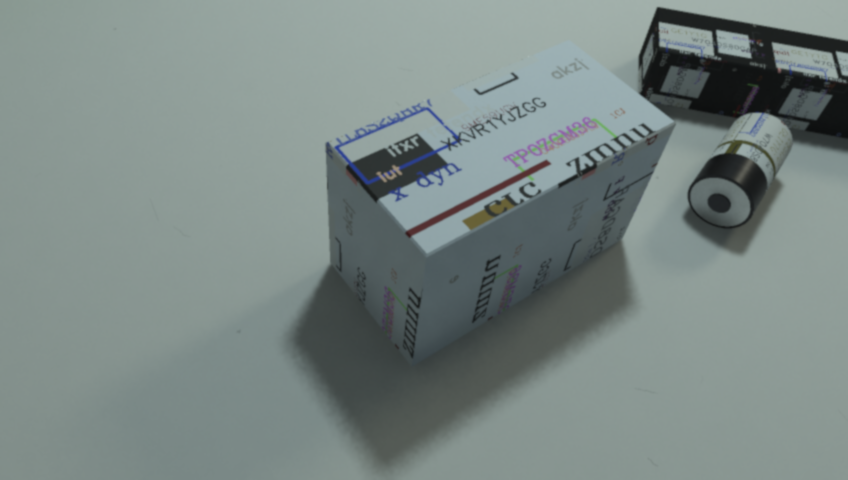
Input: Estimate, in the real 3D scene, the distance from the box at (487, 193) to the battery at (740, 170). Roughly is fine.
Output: About 16 cm
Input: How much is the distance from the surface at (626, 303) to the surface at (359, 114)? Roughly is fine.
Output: About 18 cm
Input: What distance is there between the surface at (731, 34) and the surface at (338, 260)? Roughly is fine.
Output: About 27 cm
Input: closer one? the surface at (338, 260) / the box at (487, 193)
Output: The box at (487, 193)
